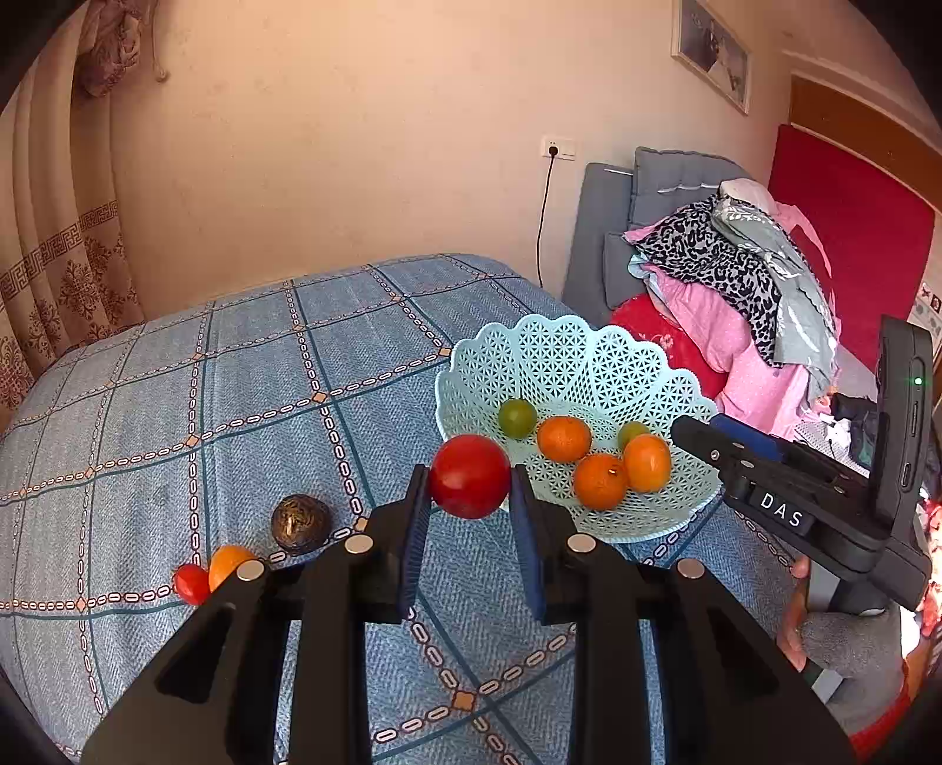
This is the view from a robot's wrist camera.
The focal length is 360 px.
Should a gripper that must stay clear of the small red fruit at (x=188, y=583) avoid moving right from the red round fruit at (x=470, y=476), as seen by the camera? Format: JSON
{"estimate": "no"}
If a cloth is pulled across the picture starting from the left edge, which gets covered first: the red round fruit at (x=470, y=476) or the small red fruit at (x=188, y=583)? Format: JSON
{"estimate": "the small red fruit"}
